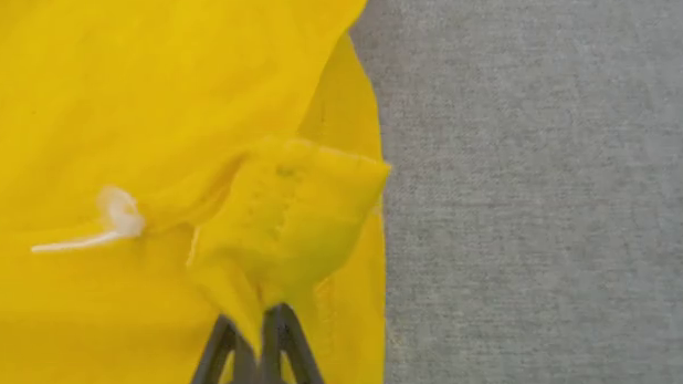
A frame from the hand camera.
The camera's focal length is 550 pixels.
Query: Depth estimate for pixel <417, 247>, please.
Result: 13.9 centimetres.
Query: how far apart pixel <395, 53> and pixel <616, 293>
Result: 9.1 centimetres.
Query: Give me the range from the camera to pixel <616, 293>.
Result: 13.7 centimetres.
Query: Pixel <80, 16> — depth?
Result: 16.6 centimetres.
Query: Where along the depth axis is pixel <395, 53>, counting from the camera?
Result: 17.5 centimetres.
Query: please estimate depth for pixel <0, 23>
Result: 16.1 centimetres.
